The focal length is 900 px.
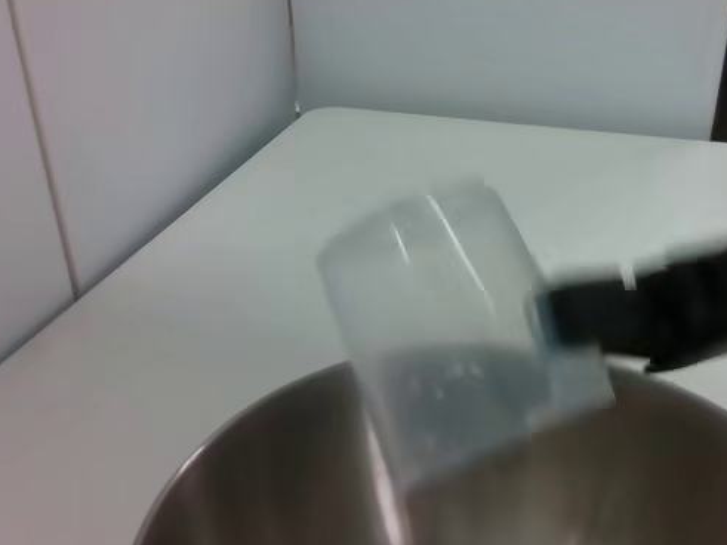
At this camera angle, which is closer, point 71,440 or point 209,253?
point 71,440

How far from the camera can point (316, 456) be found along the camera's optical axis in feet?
1.118

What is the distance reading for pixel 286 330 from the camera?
0.532m

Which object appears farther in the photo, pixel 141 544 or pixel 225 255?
pixel 225 255

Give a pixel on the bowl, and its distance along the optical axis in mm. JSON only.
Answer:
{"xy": [286, 504], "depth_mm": 332}

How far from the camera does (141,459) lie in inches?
17.38

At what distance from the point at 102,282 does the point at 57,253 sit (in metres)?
0.043

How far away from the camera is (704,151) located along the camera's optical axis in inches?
28.70

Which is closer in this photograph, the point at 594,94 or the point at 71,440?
the point at 71,440

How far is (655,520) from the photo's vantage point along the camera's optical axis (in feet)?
1.095

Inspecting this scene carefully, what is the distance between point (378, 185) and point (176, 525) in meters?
0.444

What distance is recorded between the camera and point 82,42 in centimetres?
54.9

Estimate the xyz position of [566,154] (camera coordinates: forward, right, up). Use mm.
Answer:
(735, 166, 96)

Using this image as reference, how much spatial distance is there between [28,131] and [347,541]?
0.307m

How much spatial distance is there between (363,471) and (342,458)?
0.037 ft

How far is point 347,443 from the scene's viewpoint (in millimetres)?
349

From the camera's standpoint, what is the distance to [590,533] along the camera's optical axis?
0.351m

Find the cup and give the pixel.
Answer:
(449, 326)

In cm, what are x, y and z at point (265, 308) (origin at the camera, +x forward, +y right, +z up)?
(55.4, -6.0, -2.2)
